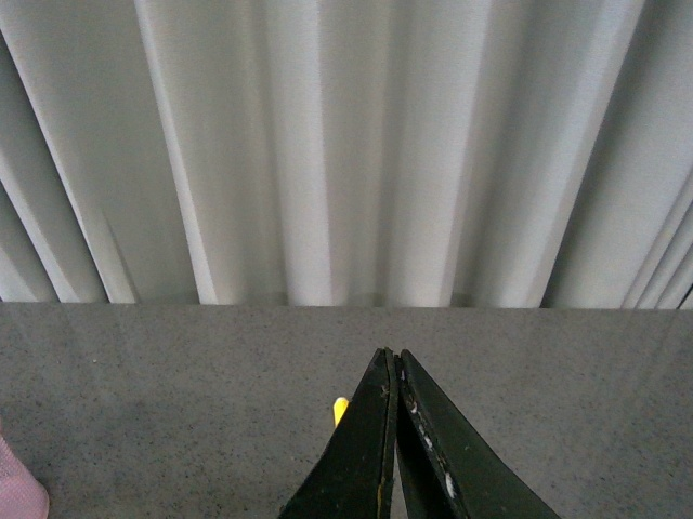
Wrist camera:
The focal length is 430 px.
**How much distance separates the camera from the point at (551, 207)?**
Its depth is about 46.5 cm.

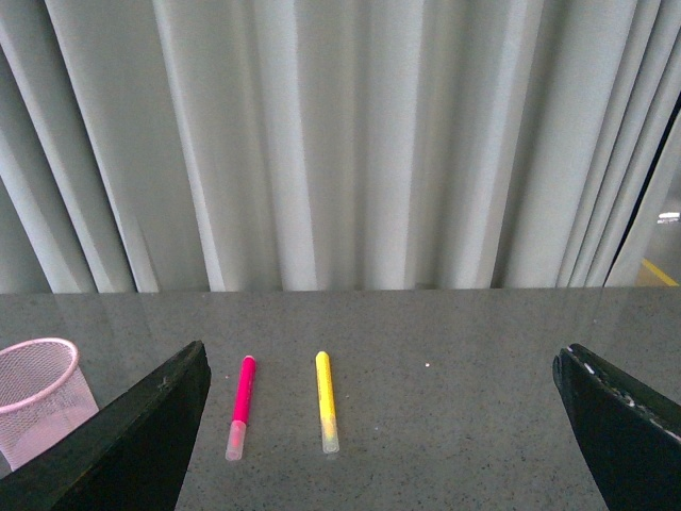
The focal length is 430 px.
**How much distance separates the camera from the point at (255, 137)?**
Its depth is about 61.0 cm.

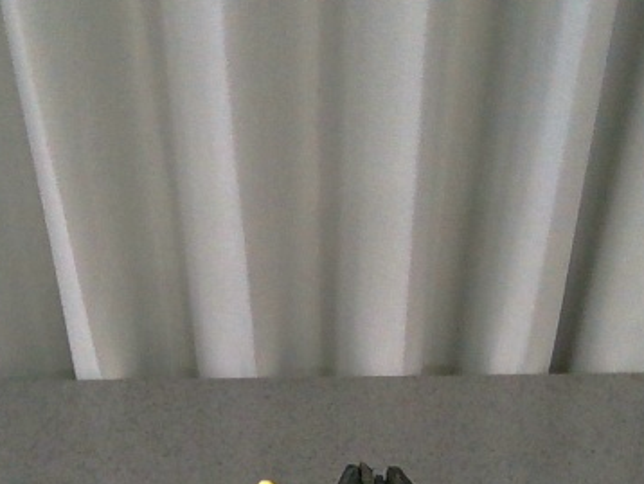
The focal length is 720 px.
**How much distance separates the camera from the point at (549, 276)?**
Its depth is about 62.4 cm.

